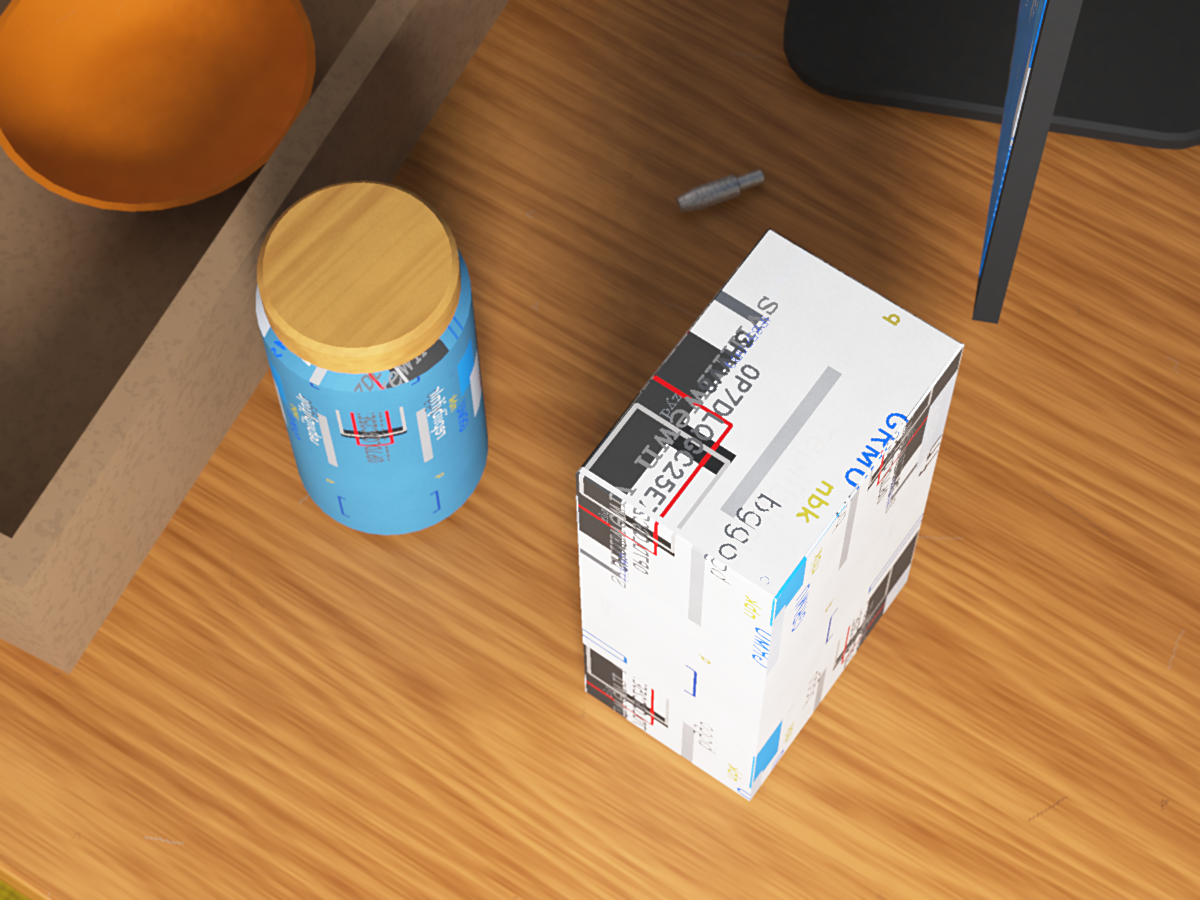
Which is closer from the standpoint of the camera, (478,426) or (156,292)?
(478,426)

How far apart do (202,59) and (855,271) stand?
25.7 centimetres

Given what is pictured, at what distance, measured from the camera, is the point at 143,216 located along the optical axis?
96.6cm

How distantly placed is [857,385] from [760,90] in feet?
0.903

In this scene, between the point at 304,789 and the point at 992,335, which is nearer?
the point at 304,789

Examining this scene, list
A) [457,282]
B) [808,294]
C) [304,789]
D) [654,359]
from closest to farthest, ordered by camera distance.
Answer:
[808,294] < [457,282] < [304,789] < [654,359]

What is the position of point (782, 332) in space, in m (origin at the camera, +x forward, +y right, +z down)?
(0.749, 0.052, -0.033)

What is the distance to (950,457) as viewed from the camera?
3.032 feet

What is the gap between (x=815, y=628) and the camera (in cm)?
79.5

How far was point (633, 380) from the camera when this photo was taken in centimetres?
93.9

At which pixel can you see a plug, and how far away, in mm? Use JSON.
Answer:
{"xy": [718, 191], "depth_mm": 962}

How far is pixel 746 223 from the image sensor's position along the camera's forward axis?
3.169 feet

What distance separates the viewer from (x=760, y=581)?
716mm

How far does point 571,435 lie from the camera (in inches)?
36.60

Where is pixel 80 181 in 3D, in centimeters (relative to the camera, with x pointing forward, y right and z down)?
(95.9, -18.8, -9.7)

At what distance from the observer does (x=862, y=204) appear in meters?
0.969

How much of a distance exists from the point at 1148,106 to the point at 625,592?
1.049ft

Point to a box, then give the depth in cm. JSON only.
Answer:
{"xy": [758, 508], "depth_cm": 72.6}

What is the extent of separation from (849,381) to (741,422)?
3.3 cm
